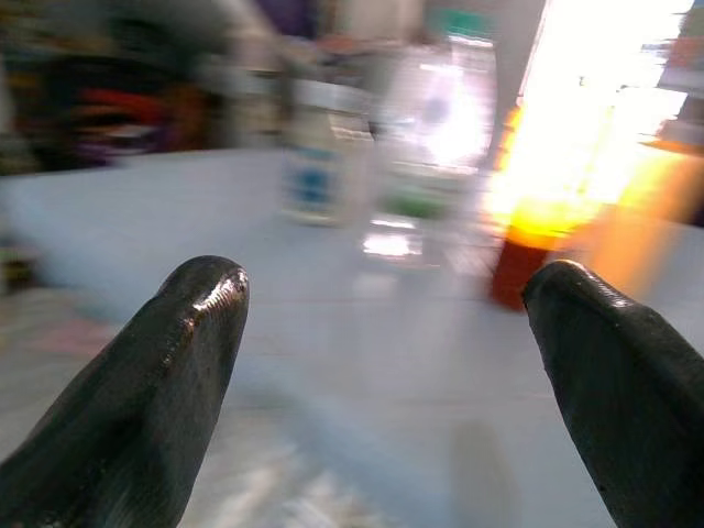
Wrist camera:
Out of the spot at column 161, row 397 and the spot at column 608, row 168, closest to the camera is the spot at column 161, row 397.
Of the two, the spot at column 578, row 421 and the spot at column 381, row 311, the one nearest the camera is the spot at column 578, row 421.
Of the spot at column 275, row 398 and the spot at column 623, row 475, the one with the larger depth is the spot at column 275, row 398.
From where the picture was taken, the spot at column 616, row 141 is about 12.6 in away.
